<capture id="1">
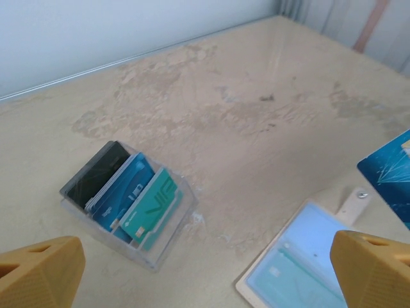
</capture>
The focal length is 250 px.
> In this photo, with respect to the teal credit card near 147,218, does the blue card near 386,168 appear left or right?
Right.
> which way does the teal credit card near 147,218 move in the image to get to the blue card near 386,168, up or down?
Up.
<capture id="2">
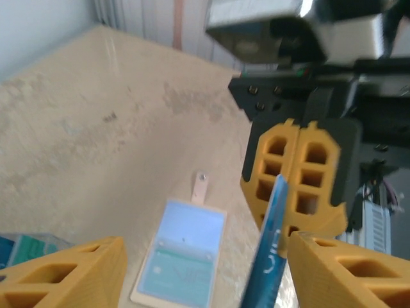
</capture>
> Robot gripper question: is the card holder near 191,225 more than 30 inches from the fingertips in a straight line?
No.
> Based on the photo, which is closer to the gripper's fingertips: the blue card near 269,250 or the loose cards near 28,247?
The blue card.
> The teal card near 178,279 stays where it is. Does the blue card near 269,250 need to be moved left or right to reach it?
Left.
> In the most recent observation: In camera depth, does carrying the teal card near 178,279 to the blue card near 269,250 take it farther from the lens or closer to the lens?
Closer.
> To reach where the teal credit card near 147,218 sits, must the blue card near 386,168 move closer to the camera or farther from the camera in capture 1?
Farther.
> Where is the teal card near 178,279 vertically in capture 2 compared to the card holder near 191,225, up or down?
Down.
